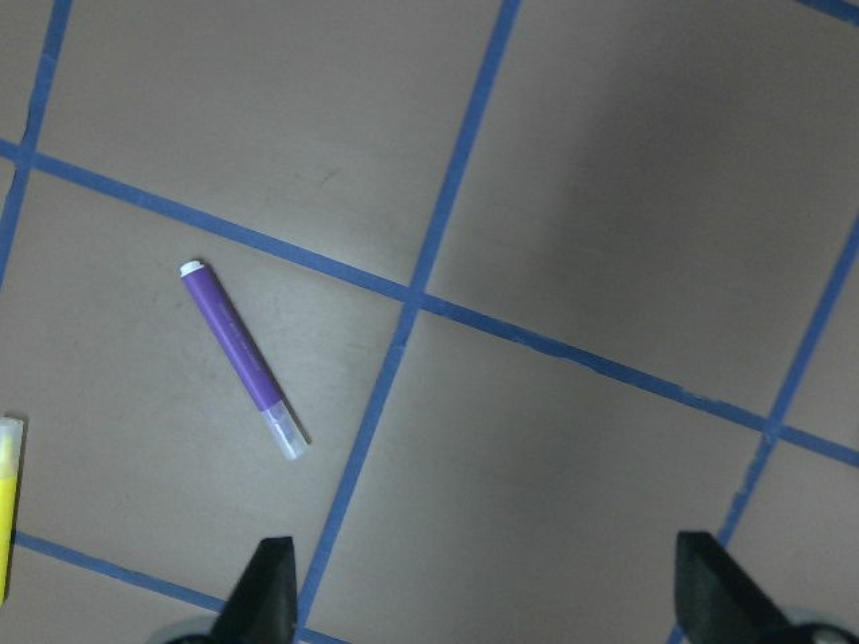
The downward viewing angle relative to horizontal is 80 degrees.
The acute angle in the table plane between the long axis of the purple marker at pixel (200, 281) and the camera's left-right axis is 63 degrees.
